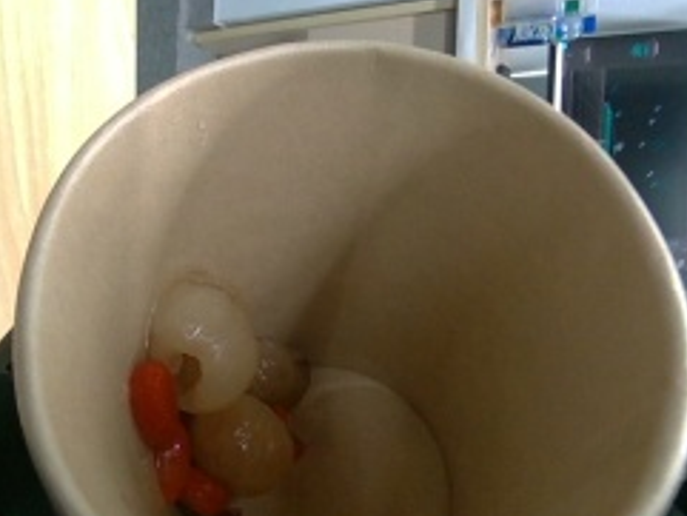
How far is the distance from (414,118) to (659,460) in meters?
0.06

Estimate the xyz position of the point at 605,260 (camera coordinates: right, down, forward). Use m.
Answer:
(0.034, 0.000, 0.086)

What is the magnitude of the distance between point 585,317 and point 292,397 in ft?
0.23

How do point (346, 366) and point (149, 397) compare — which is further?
point (346, 366)

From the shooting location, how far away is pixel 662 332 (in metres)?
0.08

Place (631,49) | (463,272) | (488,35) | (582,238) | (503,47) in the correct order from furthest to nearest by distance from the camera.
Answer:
(631,49) > (503,47) > (488,35) > (463,272) > (582,238)

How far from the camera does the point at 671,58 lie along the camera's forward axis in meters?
1.64

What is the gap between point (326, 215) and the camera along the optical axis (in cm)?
12.0

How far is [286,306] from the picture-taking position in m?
0.14

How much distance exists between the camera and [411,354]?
0.14 m

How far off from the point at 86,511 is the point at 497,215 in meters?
0.07

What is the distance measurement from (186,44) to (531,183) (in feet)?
5.32

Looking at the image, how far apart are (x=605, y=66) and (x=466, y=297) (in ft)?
5.81

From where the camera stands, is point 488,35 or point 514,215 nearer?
point 514,215

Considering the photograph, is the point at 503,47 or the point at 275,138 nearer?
the point at 275,138

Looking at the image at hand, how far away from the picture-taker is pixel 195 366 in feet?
0.35

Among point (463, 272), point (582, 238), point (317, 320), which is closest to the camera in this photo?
point (582, 238)

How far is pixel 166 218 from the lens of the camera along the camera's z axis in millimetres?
95

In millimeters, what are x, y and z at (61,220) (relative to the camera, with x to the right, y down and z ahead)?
(-34, -5, 71)

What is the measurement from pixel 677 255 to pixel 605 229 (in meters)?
1.79

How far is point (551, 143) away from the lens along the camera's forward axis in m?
0.09

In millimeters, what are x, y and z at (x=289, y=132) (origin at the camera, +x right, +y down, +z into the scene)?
(-9, -20, 100)

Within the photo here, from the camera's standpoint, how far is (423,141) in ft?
0.33
